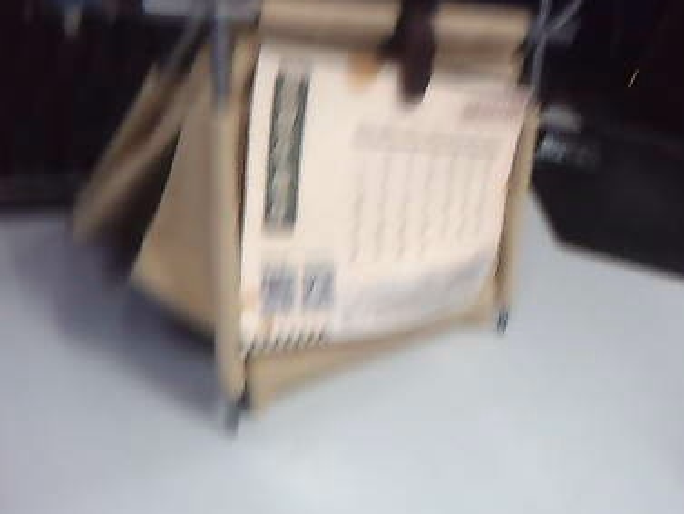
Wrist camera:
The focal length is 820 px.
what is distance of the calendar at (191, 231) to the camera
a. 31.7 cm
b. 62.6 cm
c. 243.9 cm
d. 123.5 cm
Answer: a
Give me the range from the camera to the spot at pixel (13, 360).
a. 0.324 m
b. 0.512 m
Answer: a
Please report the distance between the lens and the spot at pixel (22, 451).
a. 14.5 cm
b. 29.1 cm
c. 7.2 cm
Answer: b
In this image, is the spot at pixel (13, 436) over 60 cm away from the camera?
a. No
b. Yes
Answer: a
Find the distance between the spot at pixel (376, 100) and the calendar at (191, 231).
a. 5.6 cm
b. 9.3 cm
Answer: b
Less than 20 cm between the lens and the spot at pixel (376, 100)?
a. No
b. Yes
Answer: a
